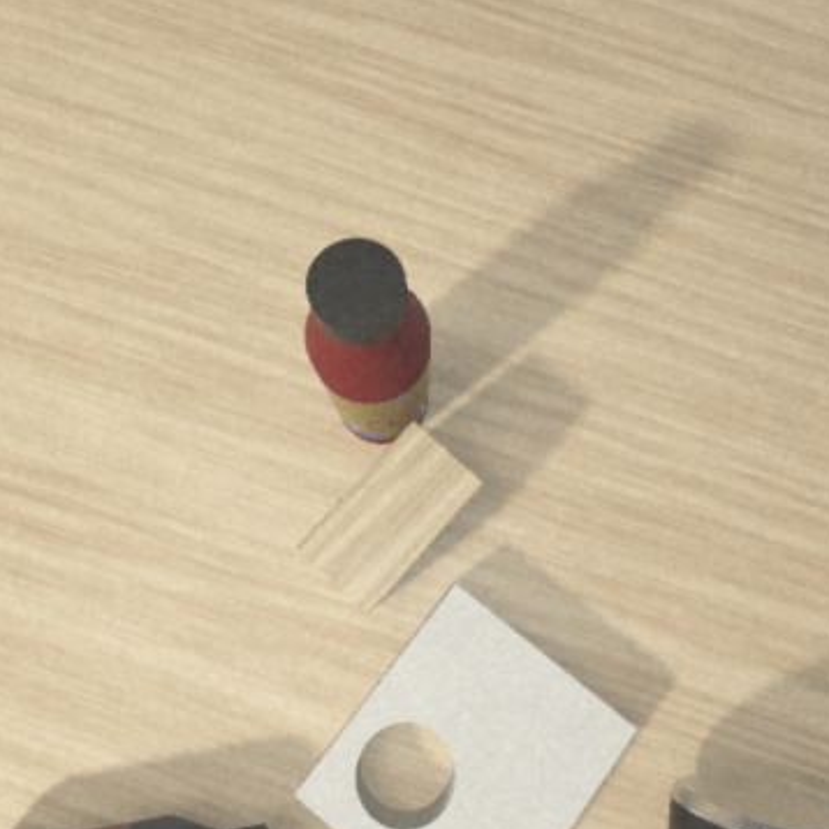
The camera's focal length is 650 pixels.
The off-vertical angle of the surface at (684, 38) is 90 deg.
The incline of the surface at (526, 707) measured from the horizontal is 0 deg.
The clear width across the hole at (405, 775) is 4.2 cm.
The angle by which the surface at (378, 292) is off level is 0 deg.
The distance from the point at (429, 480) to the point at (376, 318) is 9.5 cm.
